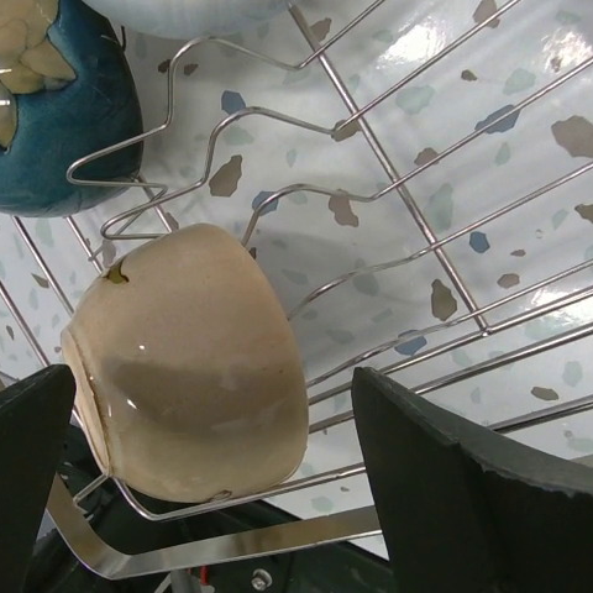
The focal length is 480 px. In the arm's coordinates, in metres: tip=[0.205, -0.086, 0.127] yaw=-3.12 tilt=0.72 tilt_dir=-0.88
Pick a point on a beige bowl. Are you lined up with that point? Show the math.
Beige bowl: at (180, 334)
Where the gripper would land if lowered straight down: (226, 367)
Gap right in the picture ≈ -0.017 m
Gap up in the picture ≈ 0.010 m
Picture right, in the arm's axes = (cos(yaw), sin(yaw)) = (cos(-3.12), sin(-3.12)) = (-1.000, -0.022)
Picture up, in the arm's axes = (-sin(yaw), cos(yaw)) = (0.022, -1.000)
Move = gap right × picture right + gap up × picture up = -0.017 × (-1.000, -0.022) + 0.010 × (0.022, -1.000) = (0.017, -0.010) m
New position = tip + move = (0.205, -0.086) + (0.017, -0.010) = (0.222, -0.096) m
Length of the move = √(0.017² + (-0.010)²) = 0.01972 m
Lined up (within 0.02 m)? 0.01972 < 0.02, so yes
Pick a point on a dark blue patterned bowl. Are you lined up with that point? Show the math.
Dark blue patterned bowl: at (8, 111)
Where the gripper would land if lowered straight down: (226, 367)
Gap right in the picture ≈ -0.086 m
Gap up in the picture ≈ 0.081 m
Picture right, in the arm's axes = (cos(yaw), sin(yaw)) = (cos(-3.12), sin(-3.12)) = (-1.000, -0.022)
Picture up, in the arm's axes = (-sin(yaw), cos(yaw)) = (0.022, -1.000)
Move = gap right × picture right + gap up × picture up = -0.086 × (-1.000, -0.022) + 0.081 × (0.022, -1.000) = (0.088, -0.079) m
New position = tip + move = (0.205, -0.086) + (0.088, -0.079) = (0.293, -0.165) m
Length of the move = √(0.088² + (-0.079)²) = 0.118 m
Lined up (within 0.02 m)? 0.118 ≥ 0.02, so no
